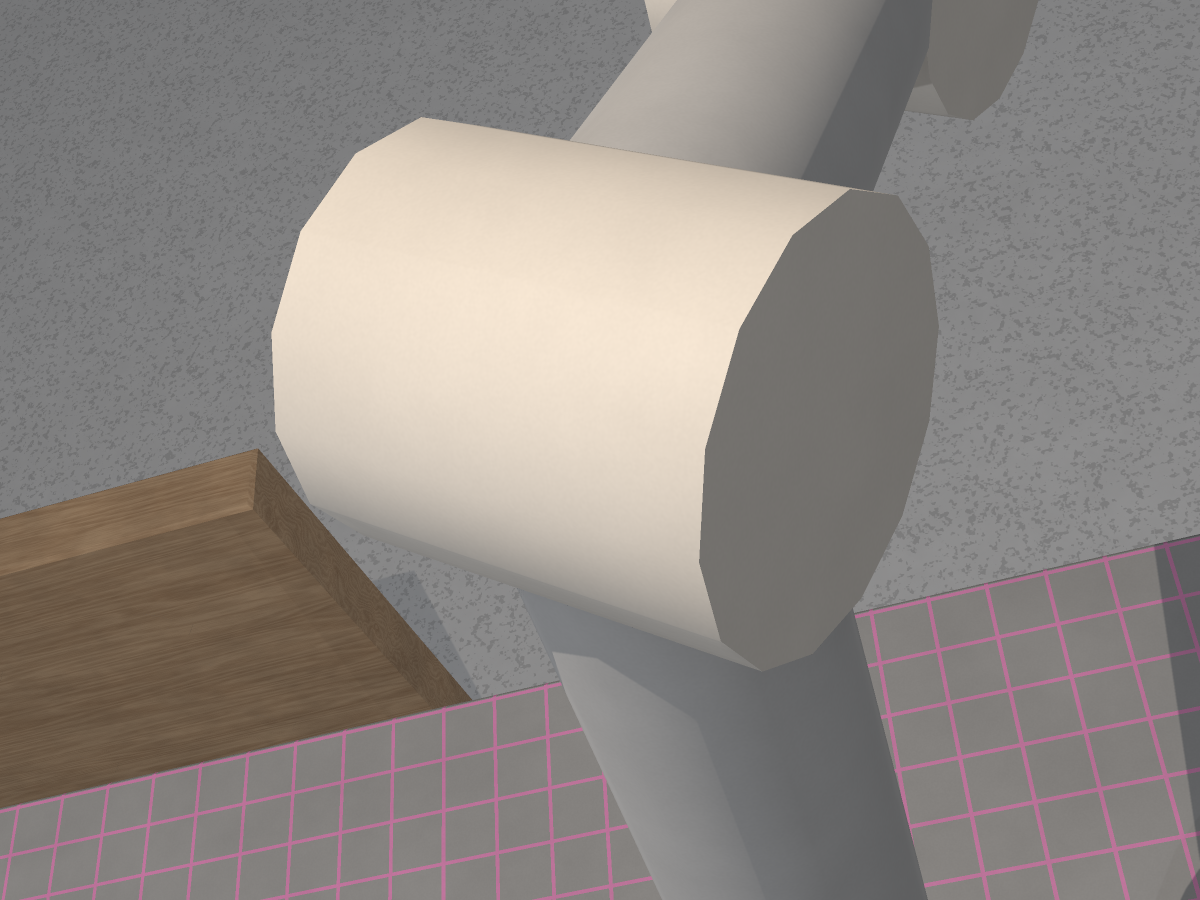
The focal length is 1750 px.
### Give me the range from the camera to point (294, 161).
269 centimeters from the camera.

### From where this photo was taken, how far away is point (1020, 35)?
53 centimeters from the camera.

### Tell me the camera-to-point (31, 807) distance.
About 89 centimeters from the camera.

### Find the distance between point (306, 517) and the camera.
160 centimeters or so.

